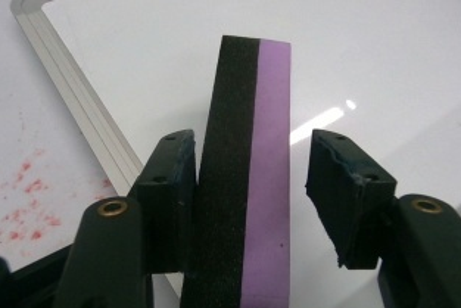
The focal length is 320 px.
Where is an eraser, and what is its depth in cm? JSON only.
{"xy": [248, 183], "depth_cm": 10.7}
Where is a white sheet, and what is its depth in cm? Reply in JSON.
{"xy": [13, 199], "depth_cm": 15.9}
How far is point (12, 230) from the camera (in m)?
0.151
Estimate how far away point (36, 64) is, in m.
0.203
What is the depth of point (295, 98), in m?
0.183
